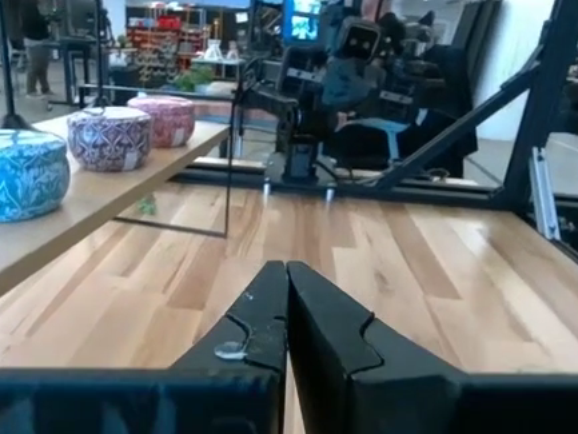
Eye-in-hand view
The surface at (60, 219) vs the surface at (490, 108), which is nearer the lens?
Answer: surface at (60, 219)
Distance of the surface at (490, 108) relative to the surface at (86, 310)? In millimeters, please.
Answer: 643
camera to the surface at (518, 10) distance pls
In millimeters, please.
Answer: 3324
